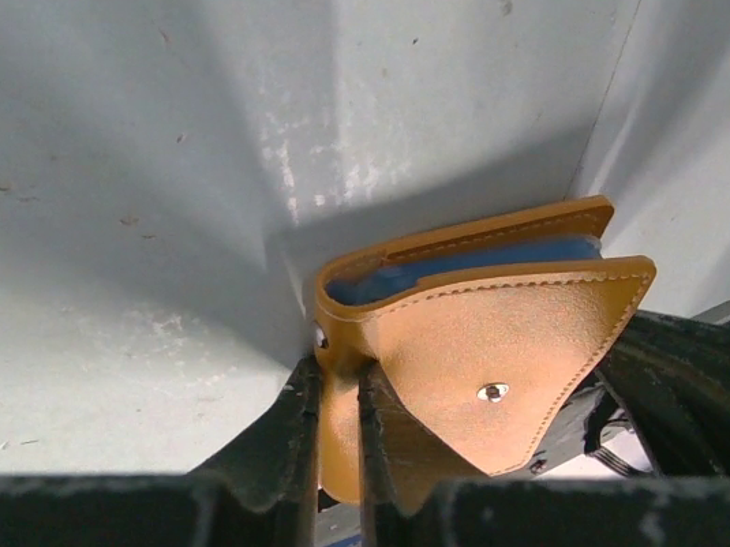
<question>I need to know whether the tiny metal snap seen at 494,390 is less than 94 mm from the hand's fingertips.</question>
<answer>yep</answer>
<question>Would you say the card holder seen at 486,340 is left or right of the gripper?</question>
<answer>right</answer>
